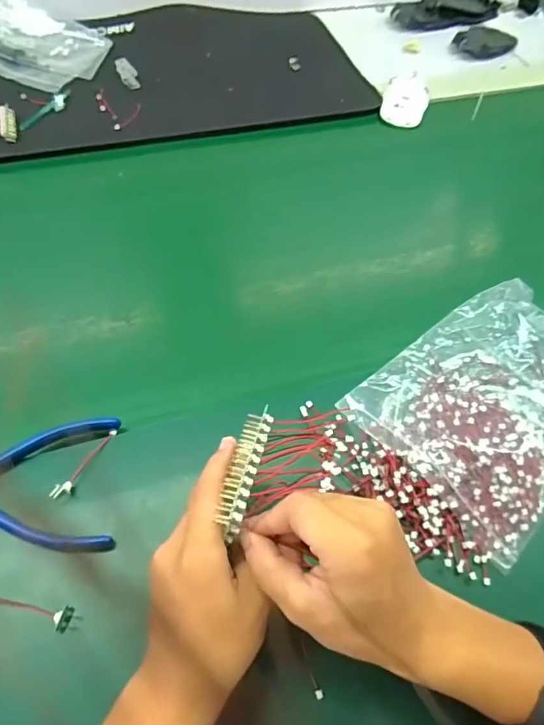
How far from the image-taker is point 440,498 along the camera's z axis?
14.05 inches

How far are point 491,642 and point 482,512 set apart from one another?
117 millimetres

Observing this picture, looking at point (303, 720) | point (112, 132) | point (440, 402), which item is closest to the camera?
point (303, 720)

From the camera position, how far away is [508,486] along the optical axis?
36.9cm

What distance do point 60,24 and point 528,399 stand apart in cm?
80.5

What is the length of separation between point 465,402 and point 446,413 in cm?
1.9

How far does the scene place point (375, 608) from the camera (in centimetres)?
24.2

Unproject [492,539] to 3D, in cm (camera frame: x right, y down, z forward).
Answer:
(16.3, 13.3, 35.5)

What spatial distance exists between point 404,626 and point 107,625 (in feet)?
0.671

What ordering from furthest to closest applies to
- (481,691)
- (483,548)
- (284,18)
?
(284,18), (483,548), (481,691)

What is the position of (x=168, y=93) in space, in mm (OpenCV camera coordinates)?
(-131, -345, 707)

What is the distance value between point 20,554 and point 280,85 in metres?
0.662

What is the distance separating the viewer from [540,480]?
1.234ft

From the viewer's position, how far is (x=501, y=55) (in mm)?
811

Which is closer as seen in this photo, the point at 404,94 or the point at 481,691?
the point at 481,691

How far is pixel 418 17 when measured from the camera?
87.1 centimetres

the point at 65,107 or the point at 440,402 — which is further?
the point at 65,107

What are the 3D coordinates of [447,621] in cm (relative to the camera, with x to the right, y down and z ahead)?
(9.6, 14.2, 25.9)

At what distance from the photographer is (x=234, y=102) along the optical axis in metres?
0.702

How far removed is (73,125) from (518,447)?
2.048ft

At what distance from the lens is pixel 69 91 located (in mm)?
706

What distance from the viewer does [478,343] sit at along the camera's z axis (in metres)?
0.450

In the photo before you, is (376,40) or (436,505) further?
(376,40)
